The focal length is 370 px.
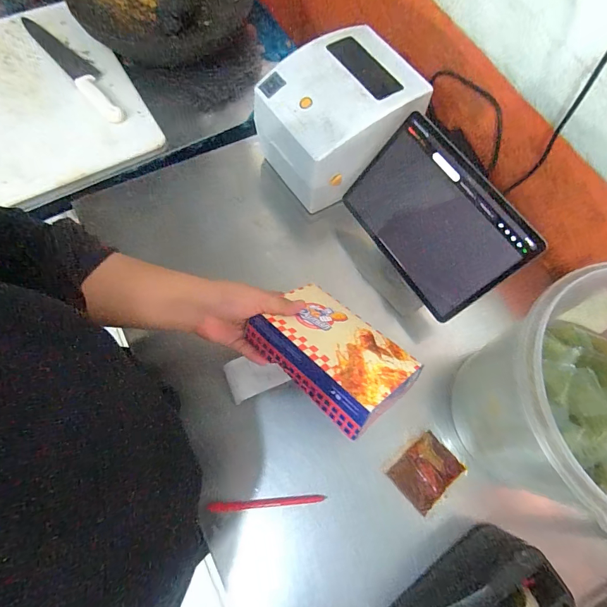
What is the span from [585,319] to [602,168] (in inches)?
8.28

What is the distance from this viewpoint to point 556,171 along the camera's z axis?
530mm

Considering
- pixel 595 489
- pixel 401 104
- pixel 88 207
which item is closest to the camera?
pixel 595 489

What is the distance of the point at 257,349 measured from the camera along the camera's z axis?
1.441 ft

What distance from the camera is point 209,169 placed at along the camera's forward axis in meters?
0.65

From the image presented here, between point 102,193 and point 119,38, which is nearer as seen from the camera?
point 102,193

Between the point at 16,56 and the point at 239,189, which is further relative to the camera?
the point at 16,56

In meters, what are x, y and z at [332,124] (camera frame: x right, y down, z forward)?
(0.041, -0.247, 0.510)

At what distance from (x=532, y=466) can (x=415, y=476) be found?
14.2cm

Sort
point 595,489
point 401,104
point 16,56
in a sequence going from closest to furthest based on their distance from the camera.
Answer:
point 595,489, point 401,104, point 16,56

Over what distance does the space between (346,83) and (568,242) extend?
16.41 inches

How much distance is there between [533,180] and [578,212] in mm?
78

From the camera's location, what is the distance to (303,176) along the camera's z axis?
1.900 ft

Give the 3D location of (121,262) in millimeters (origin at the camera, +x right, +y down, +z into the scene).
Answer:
(-179, -41, 364)

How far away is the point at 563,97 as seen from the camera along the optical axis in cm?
49.8

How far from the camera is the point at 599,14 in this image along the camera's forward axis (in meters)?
0.43

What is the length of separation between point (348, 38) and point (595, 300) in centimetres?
50.5

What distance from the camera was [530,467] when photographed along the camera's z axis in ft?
1.43

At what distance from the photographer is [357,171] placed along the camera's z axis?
567 millimetres

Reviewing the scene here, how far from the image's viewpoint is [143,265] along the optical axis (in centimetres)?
37.8

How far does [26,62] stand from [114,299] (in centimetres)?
69.2

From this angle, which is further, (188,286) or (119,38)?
(119,38)

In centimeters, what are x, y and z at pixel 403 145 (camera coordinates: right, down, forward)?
(14.1, -22.3, 52.1)
